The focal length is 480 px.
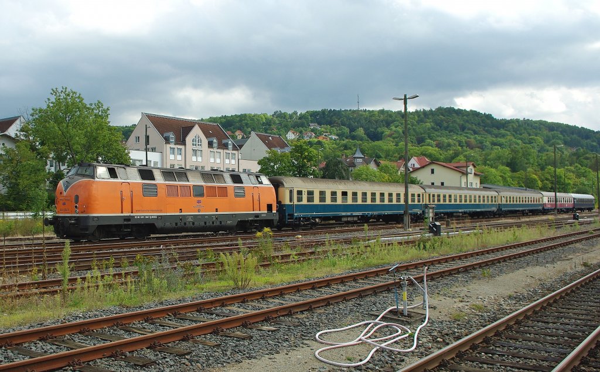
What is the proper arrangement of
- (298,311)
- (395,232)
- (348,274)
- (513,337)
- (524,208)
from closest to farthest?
1. (513,337)
2. (298,311)
3. (348,274)
4. (395,232)
5. (524,208)

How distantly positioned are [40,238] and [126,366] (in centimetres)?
2381

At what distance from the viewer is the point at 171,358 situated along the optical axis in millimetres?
7039

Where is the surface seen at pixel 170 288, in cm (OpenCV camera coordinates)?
(-326, 257, 1216)

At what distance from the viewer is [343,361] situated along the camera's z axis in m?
7.11

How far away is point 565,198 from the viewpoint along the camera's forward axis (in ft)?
235

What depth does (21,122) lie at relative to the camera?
2694 inches

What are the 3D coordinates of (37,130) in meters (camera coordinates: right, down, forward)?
(-28.05, -5.95, 51.88)

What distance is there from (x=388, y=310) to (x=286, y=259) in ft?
26.4

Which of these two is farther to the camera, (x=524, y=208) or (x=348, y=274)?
(x=524, y=208)

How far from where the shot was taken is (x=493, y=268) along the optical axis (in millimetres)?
16797

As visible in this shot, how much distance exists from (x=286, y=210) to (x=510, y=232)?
13.5 metres

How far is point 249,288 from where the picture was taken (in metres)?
12.6

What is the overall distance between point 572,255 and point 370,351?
17493mm

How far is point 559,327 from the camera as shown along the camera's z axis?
358 inches

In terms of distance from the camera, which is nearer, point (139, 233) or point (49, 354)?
point (49, 354)

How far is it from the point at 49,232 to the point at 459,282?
90.4 feet

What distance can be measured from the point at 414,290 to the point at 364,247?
7.38 meters

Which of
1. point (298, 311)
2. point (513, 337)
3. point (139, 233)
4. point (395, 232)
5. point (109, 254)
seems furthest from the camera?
point (395, 232)

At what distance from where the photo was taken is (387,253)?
19.0 m

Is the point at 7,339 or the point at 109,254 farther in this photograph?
the point at 109,254

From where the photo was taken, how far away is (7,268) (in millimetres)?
15320

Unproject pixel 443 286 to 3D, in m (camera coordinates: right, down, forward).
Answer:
(3.94, 2.75, 13.30)
